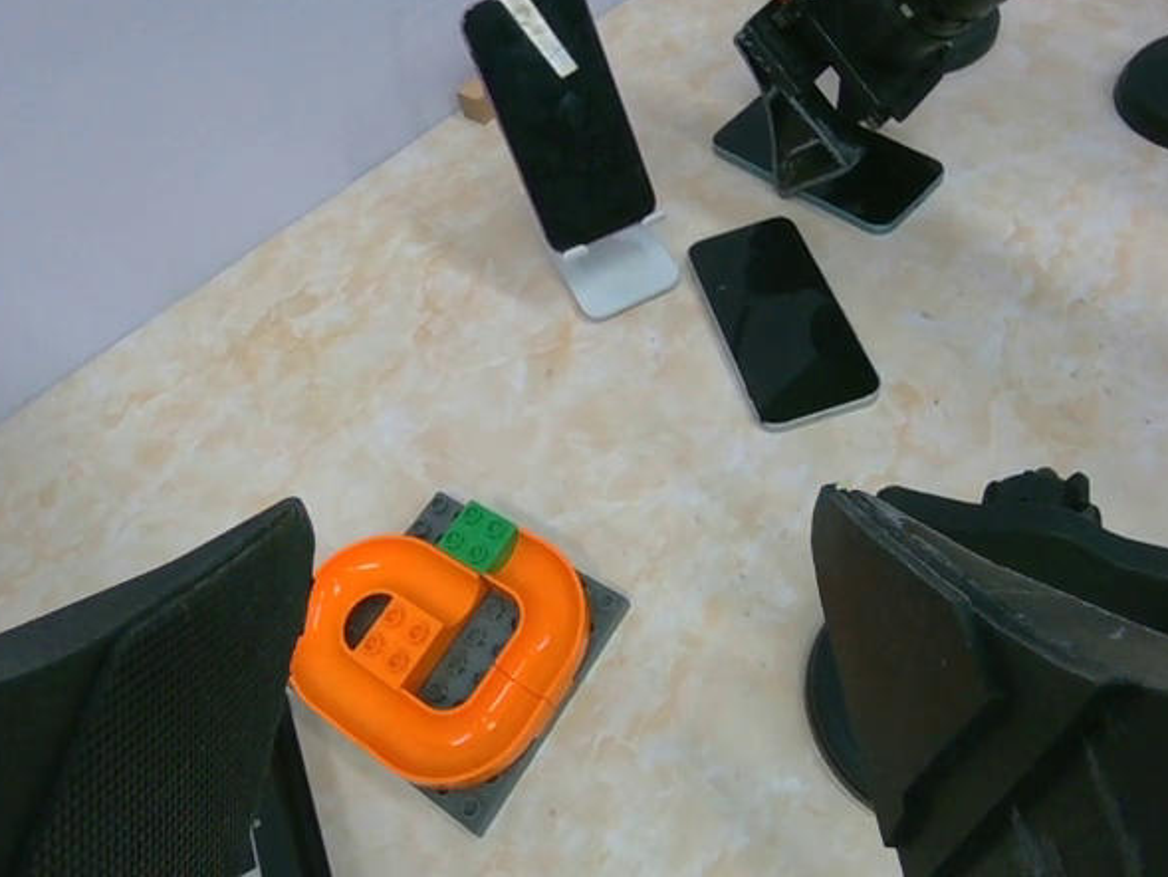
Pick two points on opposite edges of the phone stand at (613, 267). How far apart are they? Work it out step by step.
Real size ≈ 6.6 cm
Opposite edges: (570, 287), (662, 246)
Apparent size = √((662 − 570)² + (287 − 246)²) = 101 px
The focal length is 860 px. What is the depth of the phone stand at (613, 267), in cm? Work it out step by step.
Distance from the camera = focal length × real size / apparent size = 860 × 6.6 / 101 = 56.2 cm
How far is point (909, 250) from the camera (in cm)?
52.5
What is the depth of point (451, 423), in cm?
52.0
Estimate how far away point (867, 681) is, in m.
0.12
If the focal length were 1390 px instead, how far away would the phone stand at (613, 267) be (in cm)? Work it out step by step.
Distance from the camera = focal length × real size / apparent size = 1390 × 6.6 / 101 = 90.8 cm
